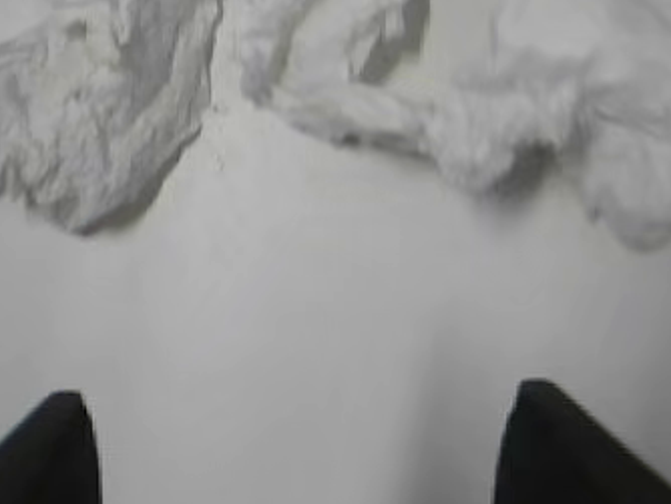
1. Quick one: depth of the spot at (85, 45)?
10.3 inches
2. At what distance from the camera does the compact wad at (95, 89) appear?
10.3 inches
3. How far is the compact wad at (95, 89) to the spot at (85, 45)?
0.5 inches
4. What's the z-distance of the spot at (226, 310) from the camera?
10.1 inches
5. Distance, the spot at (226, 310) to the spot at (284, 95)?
2.3 inches
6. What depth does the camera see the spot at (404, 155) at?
10.1 inches
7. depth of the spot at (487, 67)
10.1 inches
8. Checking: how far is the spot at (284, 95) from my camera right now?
10.3 inches
